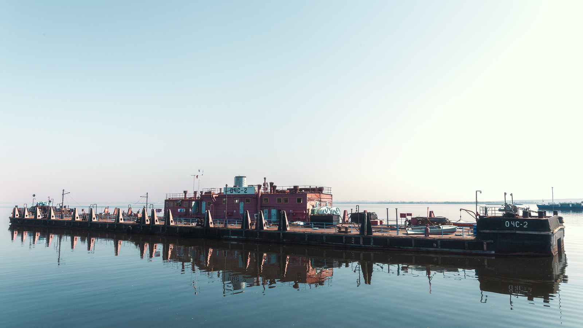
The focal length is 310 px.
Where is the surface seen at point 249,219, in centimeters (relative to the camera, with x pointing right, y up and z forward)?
(-568, -755, 4184)

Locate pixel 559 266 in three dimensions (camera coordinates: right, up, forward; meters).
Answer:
(22.35, -8.52, 25.86)

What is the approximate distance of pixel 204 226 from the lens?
4500cm

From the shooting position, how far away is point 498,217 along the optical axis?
28.6m

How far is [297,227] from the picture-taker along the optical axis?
139 ft

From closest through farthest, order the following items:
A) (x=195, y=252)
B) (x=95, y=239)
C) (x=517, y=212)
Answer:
1. (x=517, y=212)
2. (x=195, y=252)
3. (x=95, y=239)

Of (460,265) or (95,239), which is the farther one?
(95,239)

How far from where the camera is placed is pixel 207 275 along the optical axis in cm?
2338

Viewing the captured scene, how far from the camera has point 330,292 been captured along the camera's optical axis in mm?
19078

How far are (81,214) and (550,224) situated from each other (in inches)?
3078

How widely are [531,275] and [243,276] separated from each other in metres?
20.9

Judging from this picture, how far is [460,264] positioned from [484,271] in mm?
2779

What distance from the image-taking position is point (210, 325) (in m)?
13.9

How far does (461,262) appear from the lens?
27.2m

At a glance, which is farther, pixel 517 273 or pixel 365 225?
pixel 365 225

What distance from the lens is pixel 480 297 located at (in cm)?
1794

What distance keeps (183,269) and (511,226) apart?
29.1 m

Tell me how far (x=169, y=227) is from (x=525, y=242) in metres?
45.2

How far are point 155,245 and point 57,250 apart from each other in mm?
10579

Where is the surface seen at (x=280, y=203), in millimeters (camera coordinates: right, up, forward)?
(-1713, -6039, 47812)

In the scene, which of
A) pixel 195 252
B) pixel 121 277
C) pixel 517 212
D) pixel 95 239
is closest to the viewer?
pixel 121 277

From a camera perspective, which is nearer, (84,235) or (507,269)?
(507,269)

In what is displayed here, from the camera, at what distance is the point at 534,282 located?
20891mm
